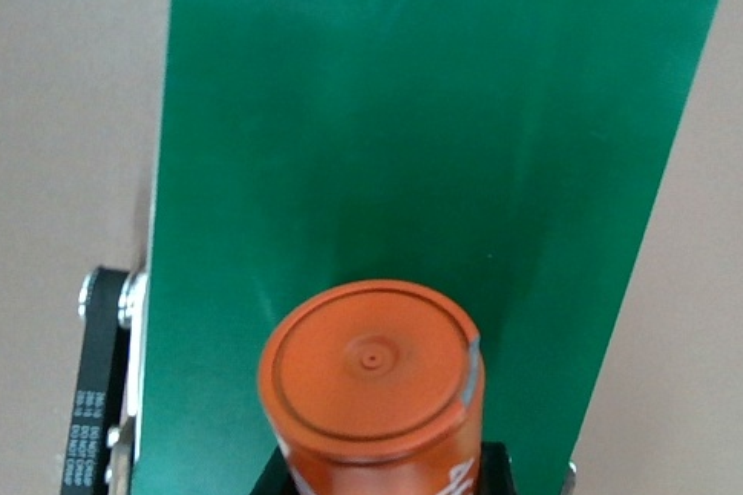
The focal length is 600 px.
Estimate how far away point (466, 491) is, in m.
0.128
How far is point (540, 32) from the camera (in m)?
0.165
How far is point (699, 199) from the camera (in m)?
0.271
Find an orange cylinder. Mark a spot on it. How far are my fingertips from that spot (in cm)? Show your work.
Where the fingertips would meet: at (391, 474), depth ≈ 16.4 cm
Orange cylinder: at (379, 443), depth ≈ 10.9 cm
Forward = object depth − fingertip depth = 10.9 − 16.4 = -5.5 cm
Right of the fingertips ≈ 0.1 cm
Down from the fingertips ≈ -2.7 cm
Straight-line distance = √(forward² + right² + down²) = √((-5.5)² + 0.1² + (-2.7)²) = 6.1 cm
